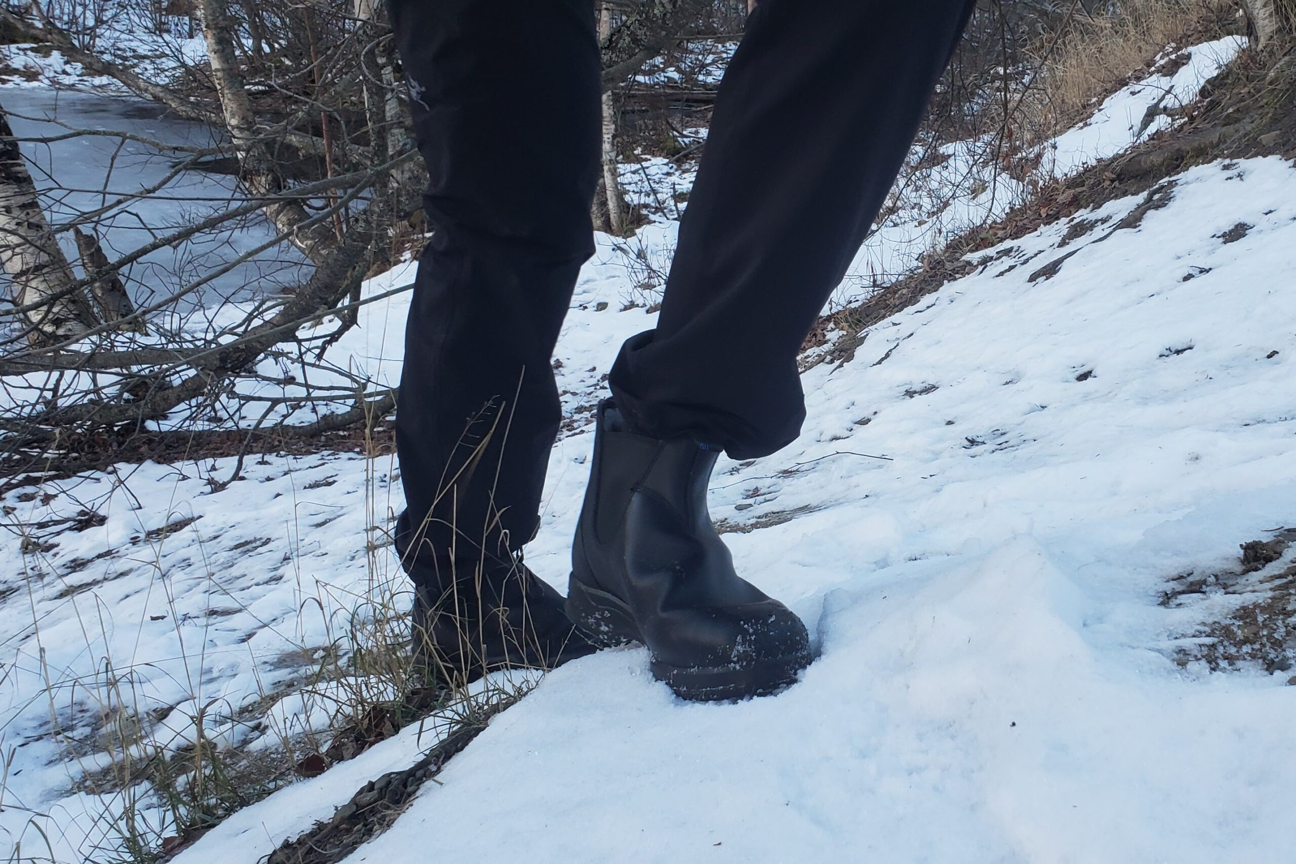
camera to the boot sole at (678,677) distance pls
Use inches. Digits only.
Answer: 31.7
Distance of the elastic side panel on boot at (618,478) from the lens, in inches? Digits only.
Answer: 34.7
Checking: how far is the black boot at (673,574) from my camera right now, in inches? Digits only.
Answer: 33.2
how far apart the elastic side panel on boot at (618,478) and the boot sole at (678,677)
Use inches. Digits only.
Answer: 7.2
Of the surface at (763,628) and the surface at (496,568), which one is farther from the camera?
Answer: surface at (496,568)
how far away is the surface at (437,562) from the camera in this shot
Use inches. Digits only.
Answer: 37.3
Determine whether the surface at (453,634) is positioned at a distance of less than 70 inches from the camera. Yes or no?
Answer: yes
